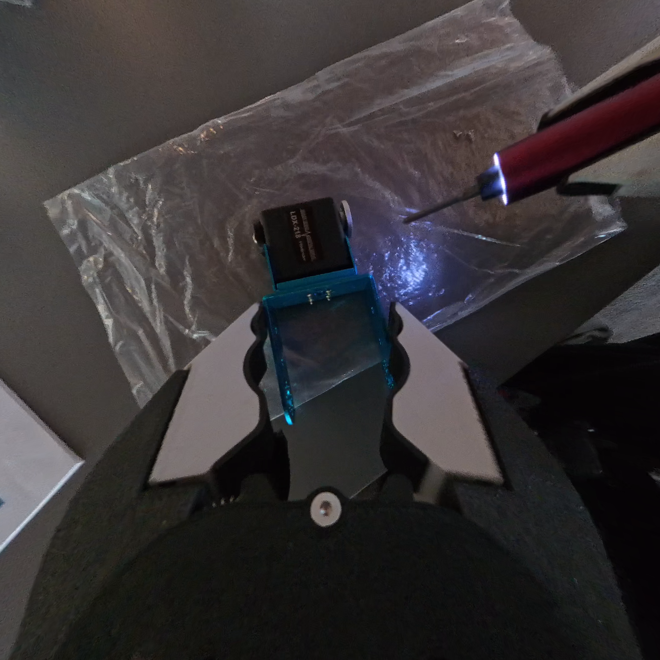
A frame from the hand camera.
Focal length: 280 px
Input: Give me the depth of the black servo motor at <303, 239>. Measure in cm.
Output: 14.1 centimetres.
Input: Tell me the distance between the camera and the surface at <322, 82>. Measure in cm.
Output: 17.3 centimetres.
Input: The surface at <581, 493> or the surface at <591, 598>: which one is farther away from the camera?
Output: The surface at <581, 493>.
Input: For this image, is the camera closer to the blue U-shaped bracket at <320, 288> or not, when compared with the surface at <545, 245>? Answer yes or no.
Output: Yes.
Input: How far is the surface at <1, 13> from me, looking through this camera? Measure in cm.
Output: 17.4 centimetres.
